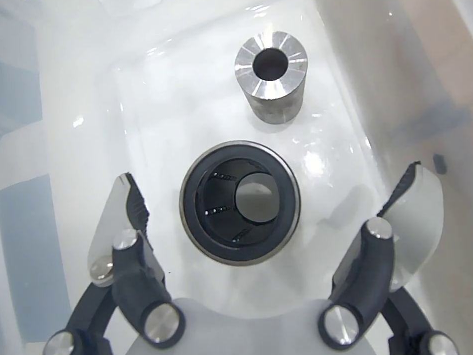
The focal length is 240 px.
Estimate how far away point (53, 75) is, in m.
0.179
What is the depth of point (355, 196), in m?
0.158
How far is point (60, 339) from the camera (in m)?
0.063
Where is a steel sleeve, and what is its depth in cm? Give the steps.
Location: (272, 78)
Edges: (234, 72), (305, 81)
Size in the image = √((305 - 234)² + (81 - 72)²) = 72 px
True size ≈ 3.7 cm
Distance from the camera = focal length × true size / size in the image = 240 × 3.7 / 72 = 12.3 cm
